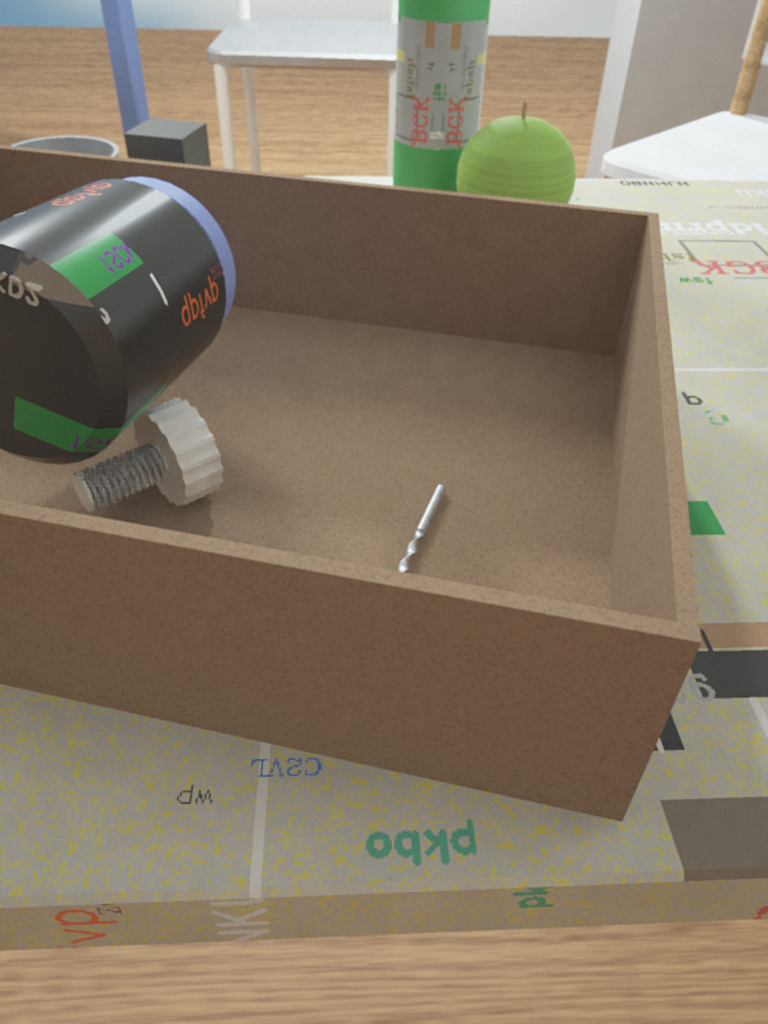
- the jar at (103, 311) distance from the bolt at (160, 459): 0.068 m
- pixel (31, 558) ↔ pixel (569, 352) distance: 0.292 m
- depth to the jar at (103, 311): 0.234 m
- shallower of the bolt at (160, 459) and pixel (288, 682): Pixel (288, 682)
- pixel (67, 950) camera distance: 0.749 m
